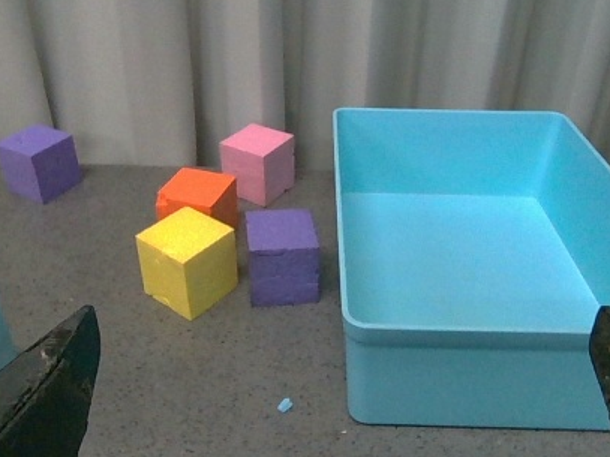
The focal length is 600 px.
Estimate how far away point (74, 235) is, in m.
0.60
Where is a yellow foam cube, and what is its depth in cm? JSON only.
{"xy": [188, 249], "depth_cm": 47.6}
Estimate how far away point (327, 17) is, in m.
0.68
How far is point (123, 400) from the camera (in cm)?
42.5
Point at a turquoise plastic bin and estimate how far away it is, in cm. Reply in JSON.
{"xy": [487, 227], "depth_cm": 60.9}
